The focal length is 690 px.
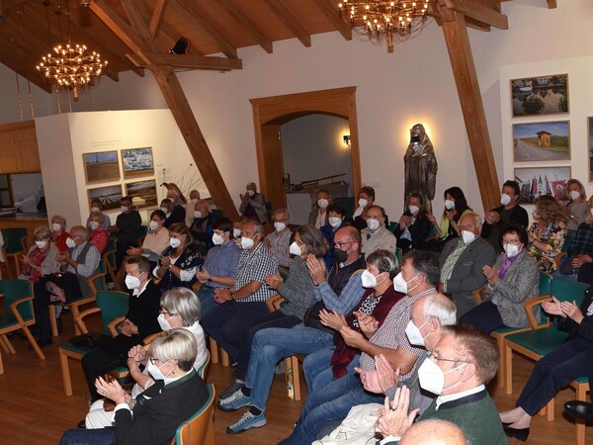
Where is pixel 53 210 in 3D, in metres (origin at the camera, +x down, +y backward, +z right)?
(-0.25, -13.90, -4.86)

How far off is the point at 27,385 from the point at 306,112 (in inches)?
320

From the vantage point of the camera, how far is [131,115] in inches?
556

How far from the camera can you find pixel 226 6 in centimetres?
1193

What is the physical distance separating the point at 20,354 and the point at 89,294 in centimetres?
100

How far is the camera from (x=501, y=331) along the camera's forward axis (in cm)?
527

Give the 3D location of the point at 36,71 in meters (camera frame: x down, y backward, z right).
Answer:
(-3.44, -15.84, -5.94)

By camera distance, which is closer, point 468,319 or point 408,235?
point 468,319

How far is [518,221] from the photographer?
805cm

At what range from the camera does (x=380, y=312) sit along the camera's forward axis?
4509mm

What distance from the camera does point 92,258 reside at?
26.4ft

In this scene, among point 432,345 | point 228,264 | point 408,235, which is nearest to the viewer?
point 432,345

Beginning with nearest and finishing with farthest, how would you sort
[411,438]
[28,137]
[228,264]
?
[411,438]
[228,264]
[28,137]

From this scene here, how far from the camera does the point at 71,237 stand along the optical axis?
8316mm

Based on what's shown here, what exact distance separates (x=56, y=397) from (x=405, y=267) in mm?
3670

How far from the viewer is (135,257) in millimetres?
5681

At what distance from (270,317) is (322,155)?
12.8m

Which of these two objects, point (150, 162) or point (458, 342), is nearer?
point (458, 342)

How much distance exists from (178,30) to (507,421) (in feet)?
35.0

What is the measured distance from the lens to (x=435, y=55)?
11.3m

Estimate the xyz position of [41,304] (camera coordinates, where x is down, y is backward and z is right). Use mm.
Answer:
(913, -7766, -2859)

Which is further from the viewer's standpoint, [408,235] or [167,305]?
[408,235]

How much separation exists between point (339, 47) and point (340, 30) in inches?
19.7
